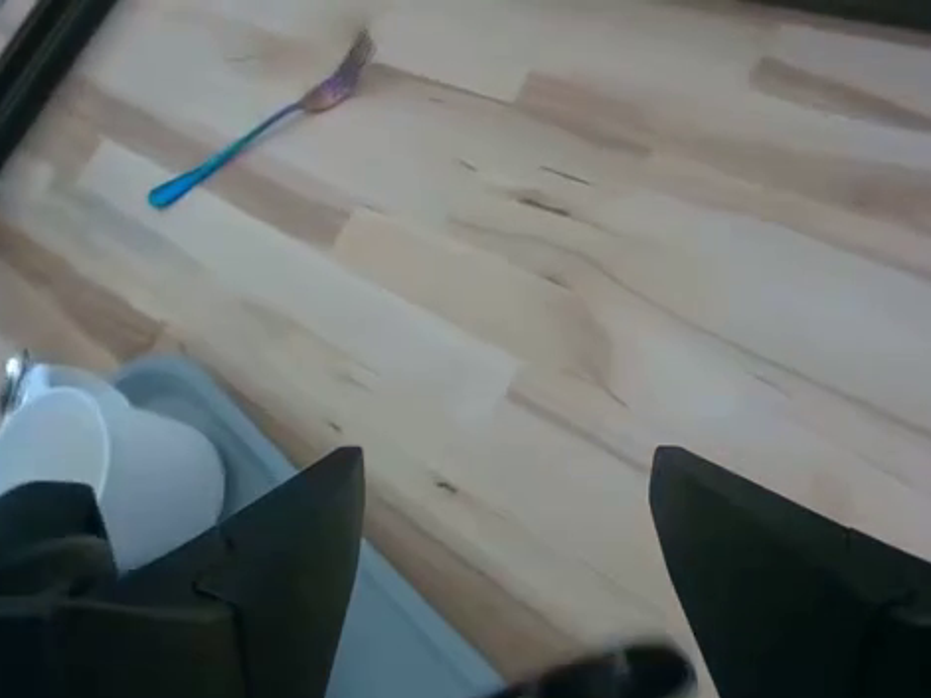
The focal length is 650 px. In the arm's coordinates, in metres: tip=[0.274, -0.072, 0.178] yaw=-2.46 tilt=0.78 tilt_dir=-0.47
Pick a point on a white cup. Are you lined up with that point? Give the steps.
White cup: pixel (64, 459)
Spot straight below the gripper: (638, 543)
Error right in the picture ≈ -0.253 m
Error up in the picture ≈ 0.037 m
Picture right, in the arm's axes = (cos(yaw), sin(yaw)) = (cos(-2.46), sin(-2.46)) = (-0.777, -0.630)
Picture up, in the arm's axes = (-sin(yaw), cos(yaw)) = (0.630, -0.777)
Move = error right × picture right + error up × picture up = -0.253 × (-0.777, -0.630) + 0.037 × (0.630, -0.777) = (0.220, 0.131) m
Goal = tip + move = (0.274, -0.072) + (0.220, 0.131) = (0.494, 0.059) m
Distance to move = √(0.220² + 0.131²) = 0.256 m
Lined up (within 0.02 m)? 0.256 ≥ 0.02, so no
